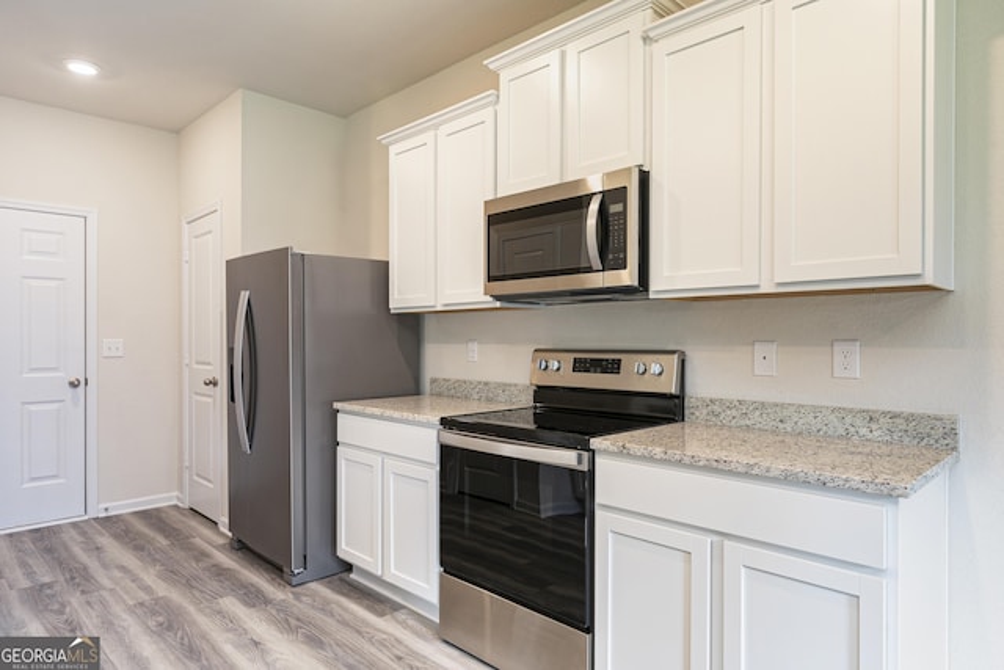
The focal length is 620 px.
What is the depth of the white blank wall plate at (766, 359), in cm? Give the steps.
Endpoints: (765, 341), (765, 376)
Real size ~ 11.8 cm
Size in pixels = 376 - 341 = 35 px
Distance from the camera = focal length * real size / size in pixels = 620 * 11.8 / 35 = 209.0 cm
